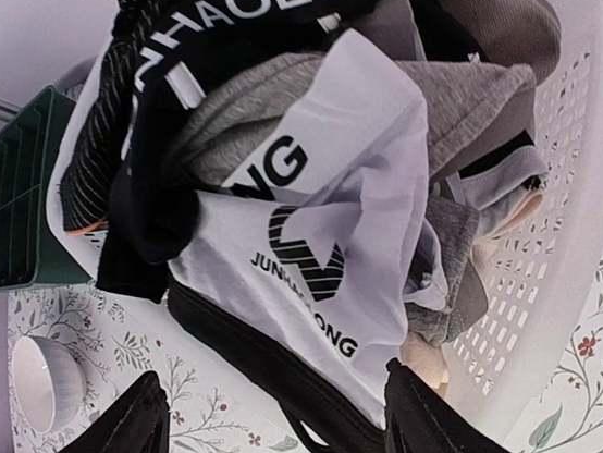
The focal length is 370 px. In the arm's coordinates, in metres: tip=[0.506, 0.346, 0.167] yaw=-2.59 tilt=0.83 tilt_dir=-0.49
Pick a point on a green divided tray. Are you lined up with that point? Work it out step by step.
Green divided tray: at (13, 251)
Spot straight below the gripper: (318, 368)
Offset right in the picture ≈ -0.425 m
Offset up in the picture ≈ 0.069 m
Picture right, in the arm's axes = (cos(yaw), sin(yaw)) = (cos(-2.59), sin(-2.59)) = (-0.852, -0.524)
Picture up, in the arm's axes = (-sin(yaw), cos(yaw)) = (0.524, -0.852)
Move = offset right · picture right + offset up · picture up = -0.425 · (-0.852, -0.524) + 0.069 · (0.524, -0.852) = (0.398, 0.164) m
New position = tip + move = (0.506, 0.346) + (0.398, 0.164) = (0.904, 0.510) m
Distance to move = √(0.398² + 0.164²) = 0.430 m
Lined up (within 0.02 m)? 0.430 ≥ 0.02, so no
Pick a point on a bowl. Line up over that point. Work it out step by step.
Bowl: at (37, 391)
Spot straight below the gripper: (318, 368)
Offset right in the picture ≈ -0.412 m
Offset up in the picture ≈ -0.110 m
Picture right, in the arm's axes = (cos(yaw), sin(yaw)) = (cos(-2.59), sin(-2.59)) = (-0.852, -0.524)
Picture up, in the arm's axes = (-sin(yaw), cos(yaw)) = (0.524, -0.852)
Move = offset right · picture right + offset up · picture up = -0.412 · (-0.852, -0.524) + (-0.110) · (0.524, -0.852) = (0.293, 0.310) m
New position = tip + move = (0.506, 0.346) + (0.293, 0.310) = (0.799, 0.656) m
Distance to move = √(0.293² + 0.310²) = 0.427 m
Lined up already (within 0.02 m)? 0.427 ≥ 0.02, so no
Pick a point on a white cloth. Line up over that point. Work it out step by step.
White cloth: at (352, 157)
Spot straight below the gripper: (318, 368)
Offset right in the picture ≈ 0.019 m
Offset up in the picture ≈ 0.071 m
Picture right, in the arm's axes = (cos(yaw), sin(yaw)) = (cos(-2.59), sin(-2.59)) = (-0.852, -0.524)
Picture up, in the arm's axes = (-sin(yaw), cos(yaw)) = (0.524, -0.852)
Move = offset right · picture right + offset up · picture up = 0.019 · (-0.852, -0.524) + 0.071 · (0.524, -0.852) = (0.021, -0.070) m
New position = tip + move = (0.506, 0.346) + (0.021, -0.070) = (0.527, 0.276) m
Distance to move = √(0.021² + (-0.070)²) = 0.073 m
Lined up already (within 0.02 m)? 0.073 ≥ 0.02, so no
